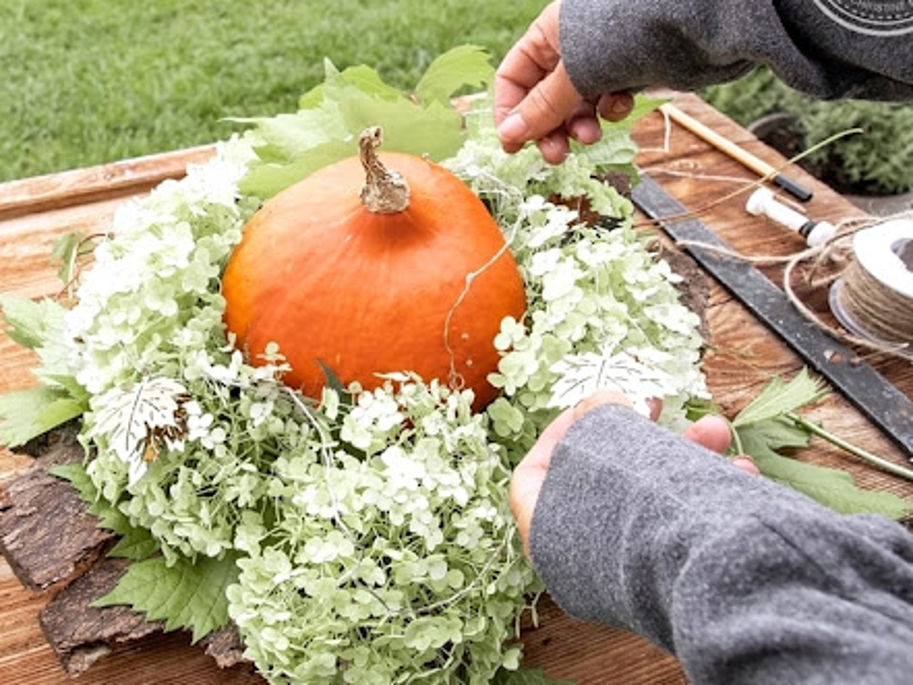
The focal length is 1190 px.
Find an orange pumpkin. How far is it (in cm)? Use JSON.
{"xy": [375, 276], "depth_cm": 61.4}
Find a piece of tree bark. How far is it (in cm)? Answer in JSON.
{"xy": [46, 526], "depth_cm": 61.2}
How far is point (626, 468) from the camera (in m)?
0.498
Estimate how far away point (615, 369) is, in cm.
56.9
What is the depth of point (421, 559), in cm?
54.8
